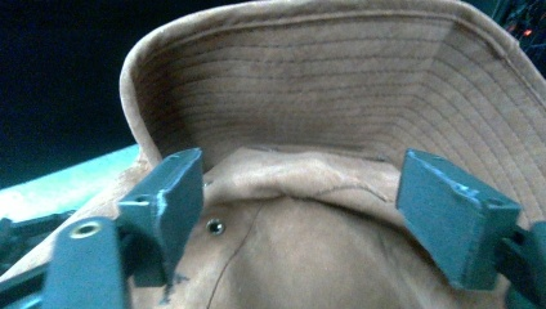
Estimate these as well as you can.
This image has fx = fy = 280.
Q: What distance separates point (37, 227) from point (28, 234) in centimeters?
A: 0.9cm
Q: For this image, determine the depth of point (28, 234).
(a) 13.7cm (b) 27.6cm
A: b
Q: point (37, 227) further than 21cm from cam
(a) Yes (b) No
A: a
